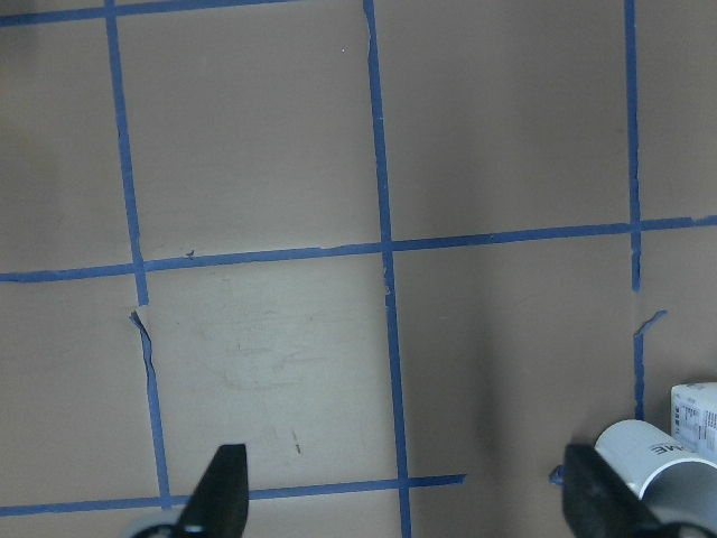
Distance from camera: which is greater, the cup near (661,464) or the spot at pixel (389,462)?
Probably the spot at pixel (389,462).
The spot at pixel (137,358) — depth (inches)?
Roughly 20.2 inches.
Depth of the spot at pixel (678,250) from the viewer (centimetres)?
The spot at pixel (678,250) sits about 50.6 centimetres away.
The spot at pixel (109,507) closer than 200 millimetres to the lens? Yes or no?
No.
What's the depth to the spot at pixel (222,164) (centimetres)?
That's 49.6 centimetres.
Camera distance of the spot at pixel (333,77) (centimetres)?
48.9 centimetres from the camera.
